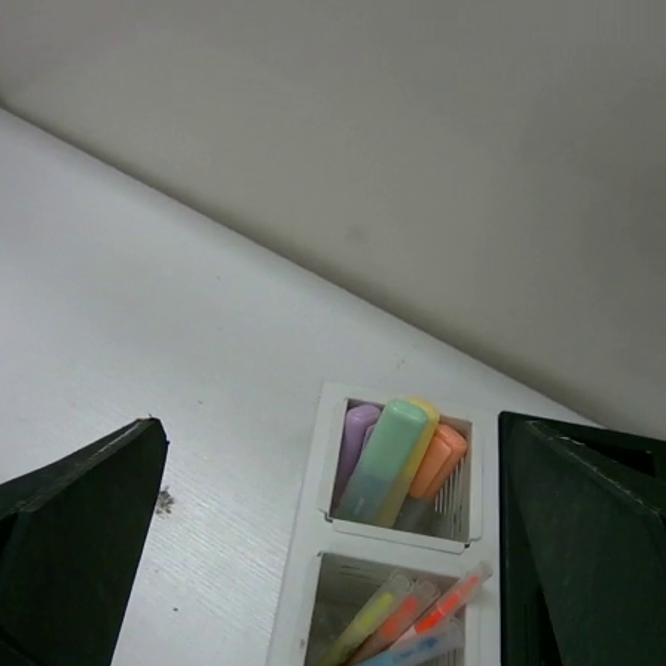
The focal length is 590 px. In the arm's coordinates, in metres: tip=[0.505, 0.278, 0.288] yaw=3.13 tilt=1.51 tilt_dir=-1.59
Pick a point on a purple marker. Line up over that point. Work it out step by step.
Purple marker: at (360, 416)
Going straight down, the gripper lands at: (300, 599)
Gap right in the picture ≈ 0.030 m
Gap up in the picture ≈ 0.100 m
Picture right, in the arm's axes = (cos(yaw), sin(yaw)) = (cos(3.13), sin(3.13)) = (-1.000, 0.012)
Picture up, in the arm's axes = (-sin(yaw), cos(yaw)) = (-0.012, -1.000)
Move = gap right · picture right + gap up · picture up = 0.030 · (-1.000, 0.012) + 0.100 · (-0.012, -1.000) = (-0.031, -0.100) m
Target = tip + move = (0.505, 0.278) + (-0.031, -0.100) = (0.474, 0.178) m
Length of the move = √((-0.031)² + (-0.100)²) = 0.105 m
Lined up before the move (within 0.02 m)? 0.105 ≥ 0.02, so no
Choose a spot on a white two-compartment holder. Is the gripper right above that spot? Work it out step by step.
White two-compartment holder: at (341, 561)
Going straight down, the gripper lands at: (300, 599)
Gap right in the picture ≈ 0.021 m
Gap up in the picture ≈ 0.022 m
Picture right, in the arm's axes = (cos(yaw), sin(yaw)) = (cos(3.13), sin(3.13)) = (-1.000, 0.012)
Picture up, in the arm's axes = (-sin(yaw), cos(yaw)) = (-0.012, -1.000)
Move = gap right · picture right + gap up · picture up = 0.021 · (-1.000, 0.012) + 0.022 · (-0.012, -1.000) = (-0.021, -0.022) m
Target = tip + move = (0.505, 0.278) + (-0.021, -0.022) = (0.484, 0.256) m
Length of the move = √((-0.021)² + (-0.022)²) = 0.030 m
Lined up (within 0.02 m)? 0.030 ≥ 0.02, so no
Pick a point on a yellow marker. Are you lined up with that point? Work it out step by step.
Yellow marker: at (406, 479)
Going straight down, the gripper lands at: (300, 599)
Gap right in the picture ≈ 0.059 m
Gap up in the picture ≈ 0.073 m
Picture right, in the arm's axes = (cos(yaw), sin(yaw)) = (cos(3.13), sin(3.13)) = (-1.000, 0.012)
Picture up, in the arm's axes = (-sin(yaw), cos(yaw)) = (-0.012, -1.000)
Move = gap right · picture right + gap up · picture up = 0.059 · (-1.000, 0.012) + 0.073 · (-0.012, -1.000) = (-0.060, -0.072) m
Target = tip + move = (0.505, 0.278) + (-0.060, -0.072) = (0.445, 0.206) m
Length of the move = √((-0.060)² + (-0.072)²) = 0.094 m
Lined up (within 0.02 m)? 0.094 ≥ 0.02, so no
